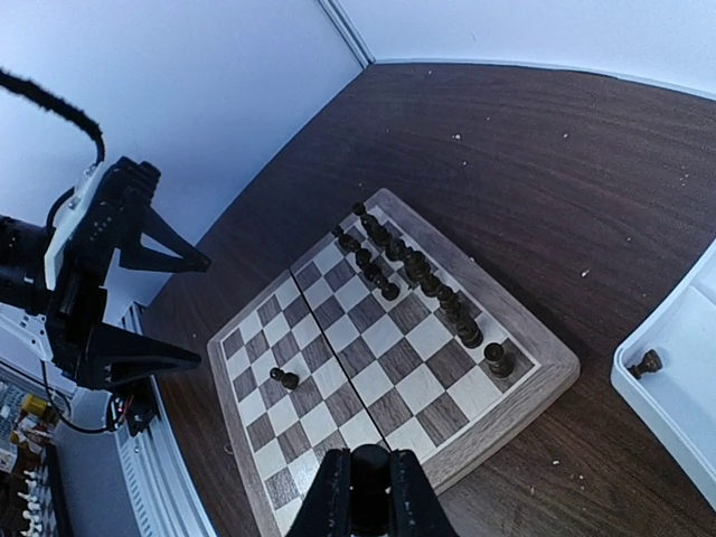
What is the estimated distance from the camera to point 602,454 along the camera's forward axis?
0.199m

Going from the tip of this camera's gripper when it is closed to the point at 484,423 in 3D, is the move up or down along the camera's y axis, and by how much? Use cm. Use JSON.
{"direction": "down", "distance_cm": 5.2}

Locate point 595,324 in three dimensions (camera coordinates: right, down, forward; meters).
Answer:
(0.177, 0.045, 0.251)

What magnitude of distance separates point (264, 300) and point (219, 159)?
15.44 inches

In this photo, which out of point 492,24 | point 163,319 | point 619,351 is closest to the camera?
point 619,351

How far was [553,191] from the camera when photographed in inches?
13.23

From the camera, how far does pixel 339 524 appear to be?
2.37 inches

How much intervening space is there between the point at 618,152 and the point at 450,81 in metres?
0.310

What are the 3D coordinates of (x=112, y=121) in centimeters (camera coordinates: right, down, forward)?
(-43.8, -25.1, 52.9)

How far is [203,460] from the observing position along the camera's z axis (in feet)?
1.207

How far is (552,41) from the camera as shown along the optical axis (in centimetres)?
42.7

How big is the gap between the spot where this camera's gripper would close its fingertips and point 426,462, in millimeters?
172

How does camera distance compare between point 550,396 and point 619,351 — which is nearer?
point 619,351

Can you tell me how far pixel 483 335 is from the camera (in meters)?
0.272

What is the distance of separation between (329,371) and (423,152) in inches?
11.75

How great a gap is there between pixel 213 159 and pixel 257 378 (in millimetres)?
479

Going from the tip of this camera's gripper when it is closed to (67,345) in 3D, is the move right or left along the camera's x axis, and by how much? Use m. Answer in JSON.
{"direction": "left", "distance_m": 0.191}

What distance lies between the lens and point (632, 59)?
0.350m

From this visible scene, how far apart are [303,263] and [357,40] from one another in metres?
0.582

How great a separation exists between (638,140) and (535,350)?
26.1 cm

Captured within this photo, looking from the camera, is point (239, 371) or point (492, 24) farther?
point (492, 24)

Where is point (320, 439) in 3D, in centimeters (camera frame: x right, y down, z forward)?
(-3.6, 14.2, 28.9)

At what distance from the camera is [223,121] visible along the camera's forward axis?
655 millimetres

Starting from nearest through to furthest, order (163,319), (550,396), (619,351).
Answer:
(619,351) → (550,396) → (163,319)

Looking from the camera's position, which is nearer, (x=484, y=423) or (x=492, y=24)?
(x=484, y=423)

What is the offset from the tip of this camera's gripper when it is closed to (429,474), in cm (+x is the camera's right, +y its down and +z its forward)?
(4.3, 8.9, 13.9)

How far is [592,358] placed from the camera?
239mm
